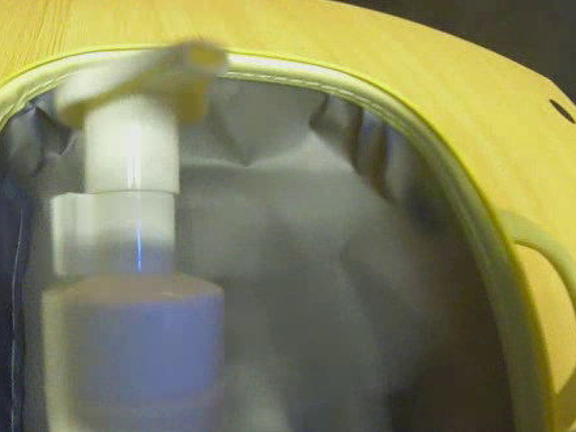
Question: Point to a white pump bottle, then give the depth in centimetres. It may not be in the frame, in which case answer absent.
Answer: [131, 366], 8.0 centimetres

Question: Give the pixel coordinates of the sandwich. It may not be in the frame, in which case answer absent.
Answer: absent

